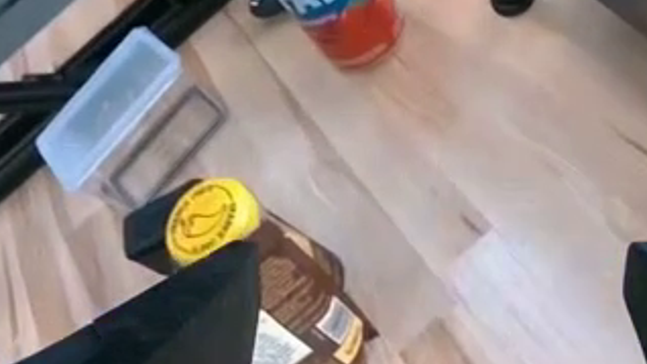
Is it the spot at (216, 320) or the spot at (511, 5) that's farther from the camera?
spot at (511, 5)
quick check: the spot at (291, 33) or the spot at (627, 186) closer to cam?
spot at (627, 186)
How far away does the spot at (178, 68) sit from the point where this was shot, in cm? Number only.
47.8
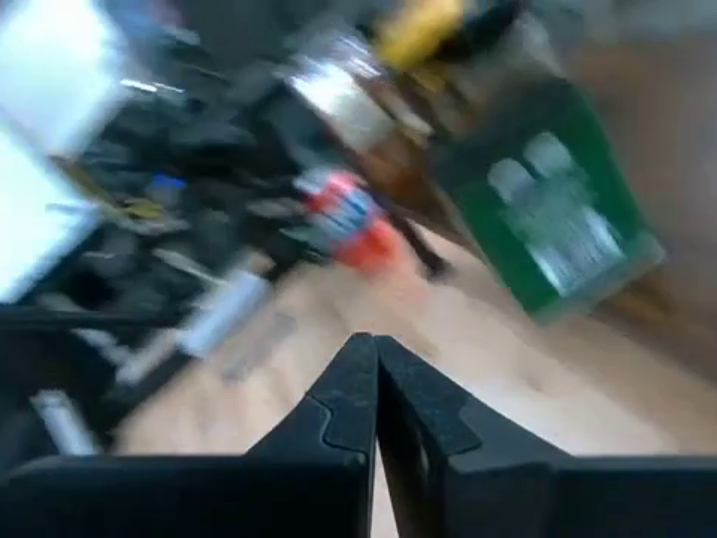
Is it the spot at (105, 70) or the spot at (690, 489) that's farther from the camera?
spot at (105, 70)
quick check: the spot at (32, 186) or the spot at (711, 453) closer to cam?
spot at (711, 453)
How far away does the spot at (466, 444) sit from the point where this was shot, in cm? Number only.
6.1
